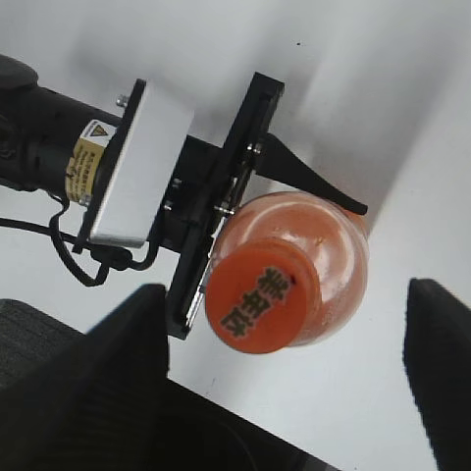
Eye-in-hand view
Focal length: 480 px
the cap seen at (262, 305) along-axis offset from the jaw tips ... 0.2 in
